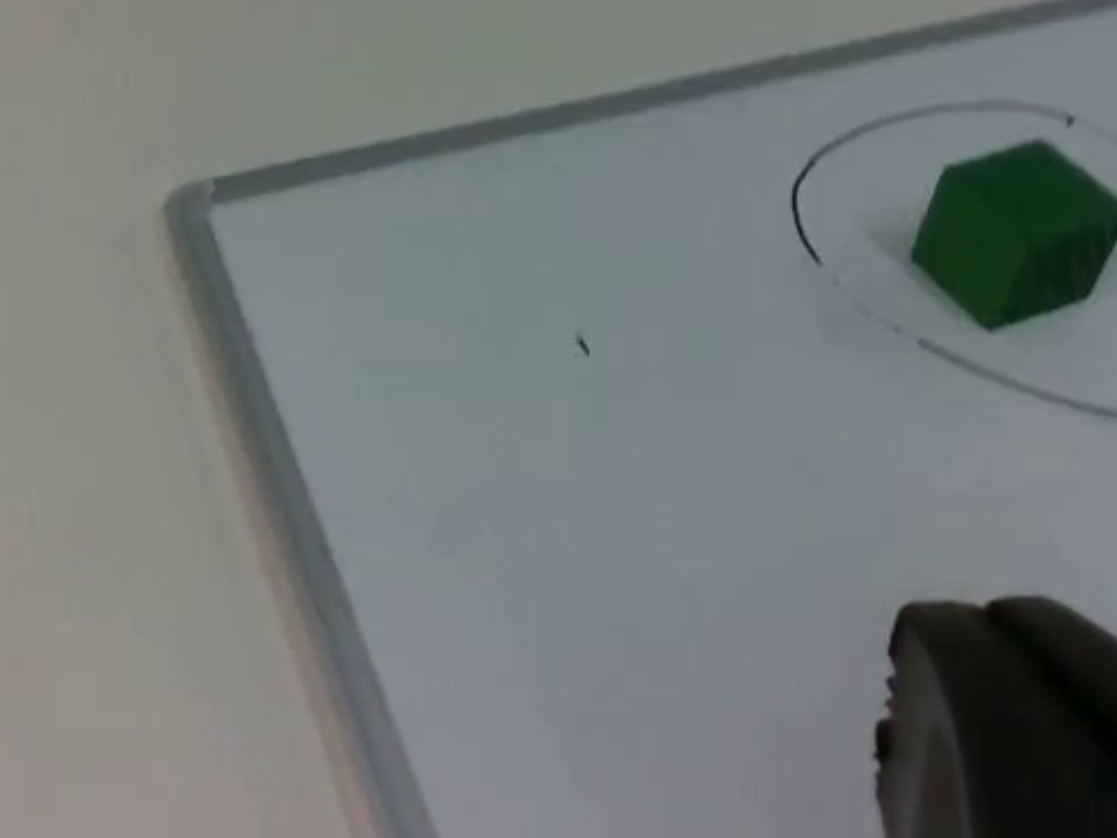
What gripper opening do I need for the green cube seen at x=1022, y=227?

about 76 mm

